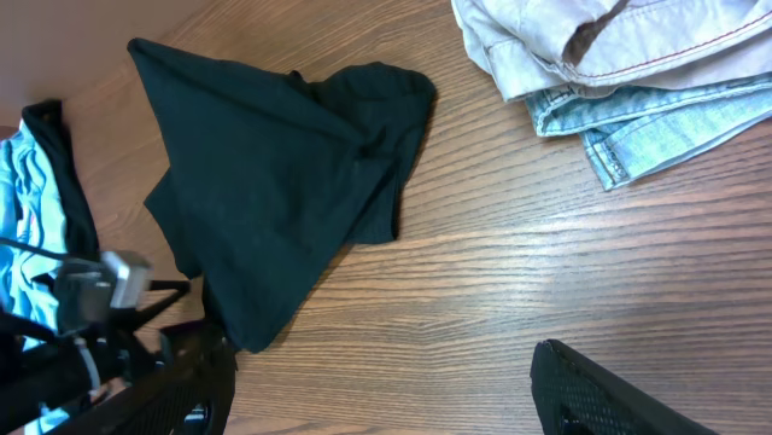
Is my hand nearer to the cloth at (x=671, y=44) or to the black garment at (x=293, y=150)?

the cloth

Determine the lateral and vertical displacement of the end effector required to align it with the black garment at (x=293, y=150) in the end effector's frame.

9.3 cm left; 3.5 cm down

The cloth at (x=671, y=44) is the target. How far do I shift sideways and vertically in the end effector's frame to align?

15.9 cm right; 6.8 cm up

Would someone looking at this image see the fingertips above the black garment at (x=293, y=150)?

no

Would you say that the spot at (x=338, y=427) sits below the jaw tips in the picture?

yes

